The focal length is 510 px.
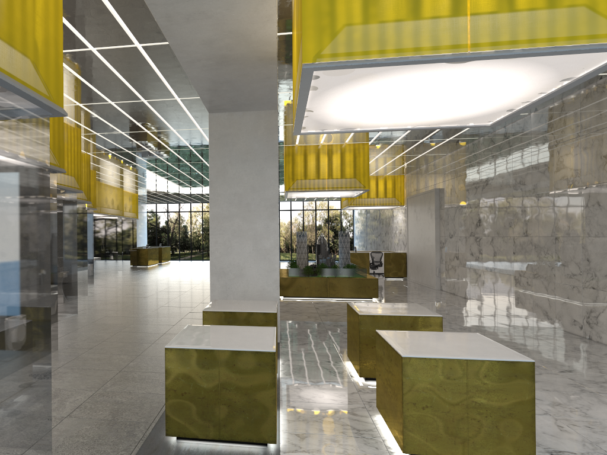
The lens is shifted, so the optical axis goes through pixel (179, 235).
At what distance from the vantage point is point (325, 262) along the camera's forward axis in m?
21.5

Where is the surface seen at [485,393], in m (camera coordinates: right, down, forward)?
(3.18, 1.65, 5.29)

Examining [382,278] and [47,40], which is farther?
[382,278]

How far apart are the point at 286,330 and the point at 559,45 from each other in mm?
9447

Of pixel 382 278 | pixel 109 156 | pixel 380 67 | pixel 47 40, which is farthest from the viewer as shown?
pixel 382 278

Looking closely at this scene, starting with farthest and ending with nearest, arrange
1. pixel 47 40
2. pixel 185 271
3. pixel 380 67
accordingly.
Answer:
pixel 185 271 → pixel 47 40 → pixel 380 67

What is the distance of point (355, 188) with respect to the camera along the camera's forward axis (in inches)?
742

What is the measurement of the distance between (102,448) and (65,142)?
425 inches

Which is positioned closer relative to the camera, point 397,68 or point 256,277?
point 397,68

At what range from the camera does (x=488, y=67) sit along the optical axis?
5129 millimetres

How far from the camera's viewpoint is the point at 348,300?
19.1 m

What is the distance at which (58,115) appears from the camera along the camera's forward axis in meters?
5.87

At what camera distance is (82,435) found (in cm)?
622

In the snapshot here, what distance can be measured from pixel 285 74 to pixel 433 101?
15.8ft

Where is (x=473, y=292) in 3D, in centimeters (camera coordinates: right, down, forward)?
(1088, 212, 1878)

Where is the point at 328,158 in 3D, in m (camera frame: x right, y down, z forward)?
(5.56, -2.89, 19.04)

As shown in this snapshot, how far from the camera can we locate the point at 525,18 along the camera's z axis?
4.68m

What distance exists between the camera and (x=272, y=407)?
571cm

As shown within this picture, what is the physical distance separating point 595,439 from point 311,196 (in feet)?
53.0

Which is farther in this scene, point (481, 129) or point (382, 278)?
point (382, 278)

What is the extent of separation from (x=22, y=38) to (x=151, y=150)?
15.2 meters

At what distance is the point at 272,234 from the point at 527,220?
8.51 metres

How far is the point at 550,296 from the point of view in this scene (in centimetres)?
1349
